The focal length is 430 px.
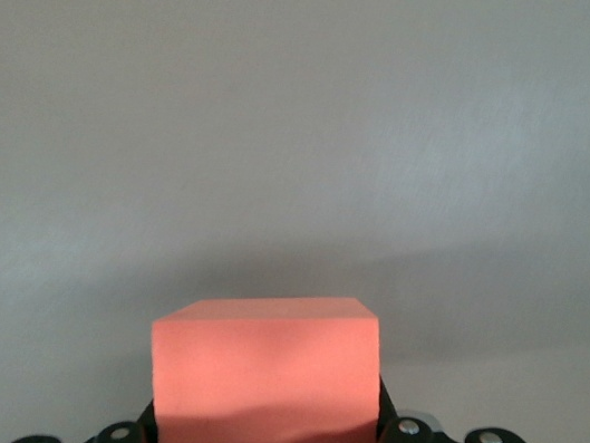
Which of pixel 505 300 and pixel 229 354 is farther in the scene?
pixel 505 300

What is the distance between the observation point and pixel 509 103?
0.798 feet

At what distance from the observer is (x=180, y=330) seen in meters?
0.115

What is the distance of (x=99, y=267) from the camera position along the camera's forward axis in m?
0.276

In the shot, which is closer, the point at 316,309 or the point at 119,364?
the point at 316,309

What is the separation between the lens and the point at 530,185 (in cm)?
24.3

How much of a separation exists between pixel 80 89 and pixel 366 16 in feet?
0.598

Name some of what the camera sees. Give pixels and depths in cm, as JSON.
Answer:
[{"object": "orange block", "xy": [266, 373], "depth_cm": 11.5}]

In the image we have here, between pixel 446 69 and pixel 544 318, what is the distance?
154mm

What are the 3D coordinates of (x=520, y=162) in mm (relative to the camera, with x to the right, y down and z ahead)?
(129, -34, 243)

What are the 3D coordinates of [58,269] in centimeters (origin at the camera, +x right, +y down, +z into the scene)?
(-15.2, 3.1, 27.9)

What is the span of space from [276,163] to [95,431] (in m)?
0.207

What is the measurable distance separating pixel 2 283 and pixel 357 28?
0.909 ft

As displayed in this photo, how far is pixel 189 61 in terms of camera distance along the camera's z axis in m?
0.265

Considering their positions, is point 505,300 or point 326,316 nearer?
point 326,316

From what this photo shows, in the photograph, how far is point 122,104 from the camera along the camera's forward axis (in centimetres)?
27.1

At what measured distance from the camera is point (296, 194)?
0.259m

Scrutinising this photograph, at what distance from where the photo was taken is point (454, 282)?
249mm
